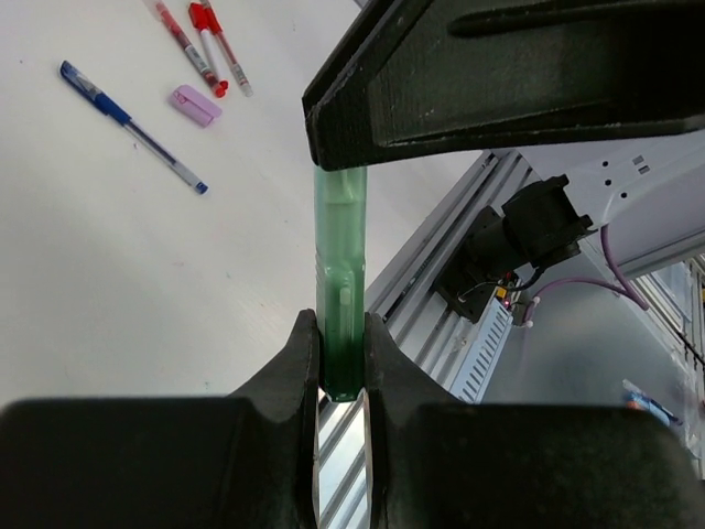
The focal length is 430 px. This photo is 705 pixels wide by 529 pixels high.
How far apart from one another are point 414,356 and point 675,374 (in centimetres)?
61.1

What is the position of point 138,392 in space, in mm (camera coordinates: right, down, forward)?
(-144, 83, 284)

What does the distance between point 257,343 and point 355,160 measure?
10.94 inches

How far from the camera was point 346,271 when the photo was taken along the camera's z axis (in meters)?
0.113

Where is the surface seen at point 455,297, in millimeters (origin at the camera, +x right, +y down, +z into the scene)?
(116, 32, 492)

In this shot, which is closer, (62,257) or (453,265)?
(62,257)

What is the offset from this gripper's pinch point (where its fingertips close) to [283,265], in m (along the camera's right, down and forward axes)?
(-0.062, -0.023, 0.242)

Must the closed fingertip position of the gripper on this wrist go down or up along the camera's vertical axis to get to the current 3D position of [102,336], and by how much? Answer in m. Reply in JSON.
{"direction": "down", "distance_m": 0.026}

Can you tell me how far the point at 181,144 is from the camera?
0.382m

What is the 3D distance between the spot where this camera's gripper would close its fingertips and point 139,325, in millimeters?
215

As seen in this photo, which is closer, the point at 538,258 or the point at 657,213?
the point at 538,258

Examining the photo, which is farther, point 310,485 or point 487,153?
point 487,153

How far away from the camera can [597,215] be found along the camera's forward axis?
0.416m

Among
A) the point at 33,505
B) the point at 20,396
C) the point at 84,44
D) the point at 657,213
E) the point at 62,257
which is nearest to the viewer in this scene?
the point at 33,505

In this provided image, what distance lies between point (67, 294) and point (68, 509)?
30.8cm

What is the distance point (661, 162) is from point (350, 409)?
349 millimetres

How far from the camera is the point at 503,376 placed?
49.5 cm

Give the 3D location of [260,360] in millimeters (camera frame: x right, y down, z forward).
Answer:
(-75, 73, 341)

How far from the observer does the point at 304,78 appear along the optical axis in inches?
20.42

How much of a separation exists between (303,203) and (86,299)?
0.705 feet

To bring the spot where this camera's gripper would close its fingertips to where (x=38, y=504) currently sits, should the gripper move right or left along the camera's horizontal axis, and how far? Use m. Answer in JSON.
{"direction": "left", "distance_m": 0.020}

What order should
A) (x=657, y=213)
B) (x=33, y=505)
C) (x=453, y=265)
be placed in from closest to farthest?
(x=33, y=505), (x=453, y=265), (x=657, y=213)

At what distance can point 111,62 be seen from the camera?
0.378 m

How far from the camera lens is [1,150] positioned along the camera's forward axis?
29.8 cm

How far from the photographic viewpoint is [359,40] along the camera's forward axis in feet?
0.325

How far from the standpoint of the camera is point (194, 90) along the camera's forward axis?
0.396m

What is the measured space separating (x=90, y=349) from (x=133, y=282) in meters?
0.055
